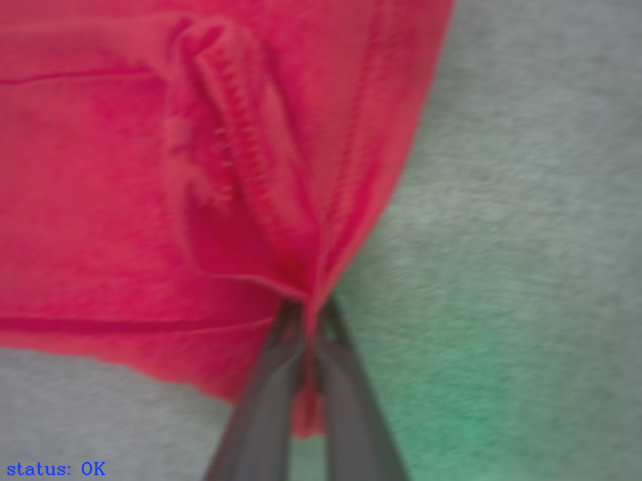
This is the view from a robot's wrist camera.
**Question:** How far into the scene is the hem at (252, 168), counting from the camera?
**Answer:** About 0.087 meters.

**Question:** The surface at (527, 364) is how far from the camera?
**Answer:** Maybe 0.091 meters.

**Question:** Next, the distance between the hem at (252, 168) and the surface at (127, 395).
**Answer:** Around 0.078 meters.

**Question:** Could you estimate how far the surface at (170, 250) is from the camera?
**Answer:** About 0.093 meters from the camera.

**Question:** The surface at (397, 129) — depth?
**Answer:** Roughly 0.088 meters.

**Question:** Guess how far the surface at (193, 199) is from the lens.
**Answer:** Somewhere near 0.086 meters.

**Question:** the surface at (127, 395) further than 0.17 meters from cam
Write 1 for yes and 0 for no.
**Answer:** 0

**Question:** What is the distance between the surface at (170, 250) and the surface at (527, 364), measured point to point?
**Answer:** Close to 0.103 meters.

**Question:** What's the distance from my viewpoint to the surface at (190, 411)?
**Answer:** 0.094 meters, roughly.

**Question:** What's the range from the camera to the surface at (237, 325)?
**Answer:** Close to 0.092 meters.

